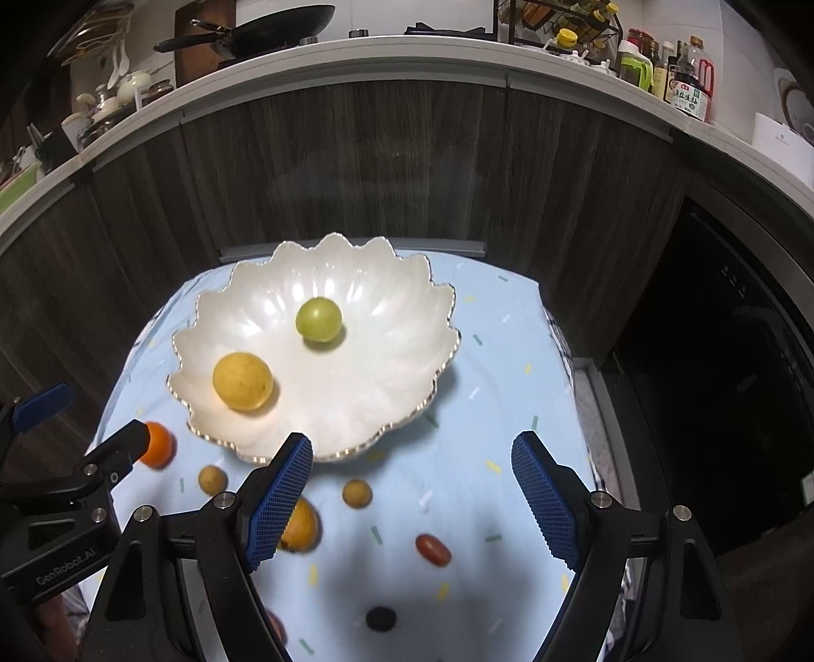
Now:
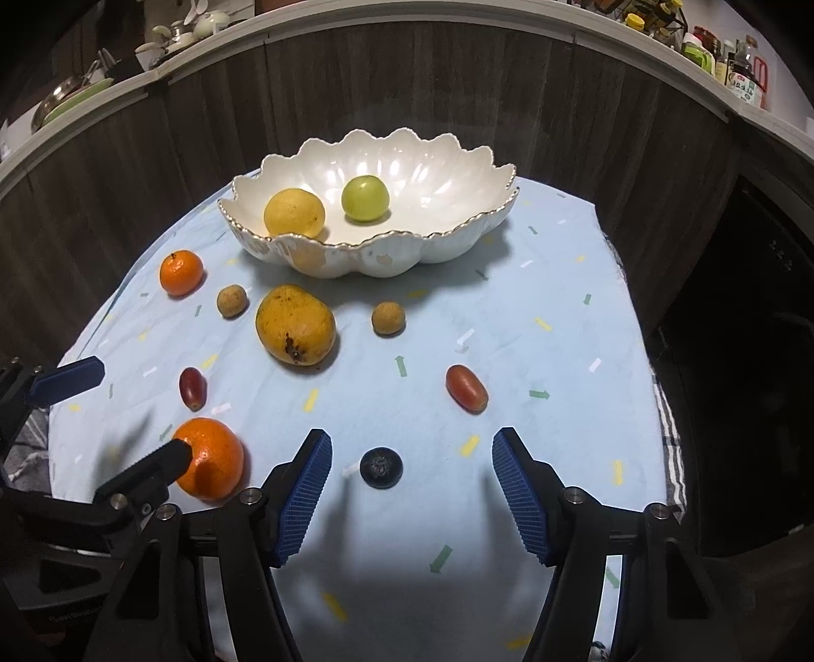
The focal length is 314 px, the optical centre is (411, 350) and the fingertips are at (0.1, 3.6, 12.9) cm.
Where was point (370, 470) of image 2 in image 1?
[373, 622]
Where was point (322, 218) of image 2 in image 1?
[270, 383]
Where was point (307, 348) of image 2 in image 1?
[299, 546]
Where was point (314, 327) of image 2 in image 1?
[301, 530]
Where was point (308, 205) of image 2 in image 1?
[253, 378]
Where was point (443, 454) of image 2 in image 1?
[424, 601]
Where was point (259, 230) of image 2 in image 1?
[213, 401]
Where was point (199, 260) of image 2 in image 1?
[167, 431]
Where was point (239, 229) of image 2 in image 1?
[192, 422]
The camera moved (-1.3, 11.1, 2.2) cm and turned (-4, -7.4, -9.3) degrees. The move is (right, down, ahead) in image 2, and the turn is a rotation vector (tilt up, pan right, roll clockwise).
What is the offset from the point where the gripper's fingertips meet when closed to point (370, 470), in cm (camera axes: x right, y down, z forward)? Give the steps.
Same point in image 1: (373, 622)
Lens distortion: too large to triangulate
Estimated depth ≈ 14.8 cm
Right of the camera ≈ -2.1 cm
Down from the camera ≈ 6.0 cm
Offset = (right, down, depth) - fingertips = (-2.1, 6.0, 14.8) - (0.1, 3.6, 12.9) = (-2.2, 2.4, 1.9) cm
Between the fingers? no
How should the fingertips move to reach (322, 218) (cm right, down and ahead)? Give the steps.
Same point in image 1: (270, 383)
Lens distortion: too large to triangulate
Estimated depth ≈ 25.8 cm
Right of the camera ≈ -8.1 cm
Down from the camera ≈ -11.9 cm
Offset = (right, down, depth) - fingertips = (-8.1, -11.9, 25.8) - (0.1, 3.6, 12.9) = (-8.2, -15.5, 12.9) cm
Between the fingers? no
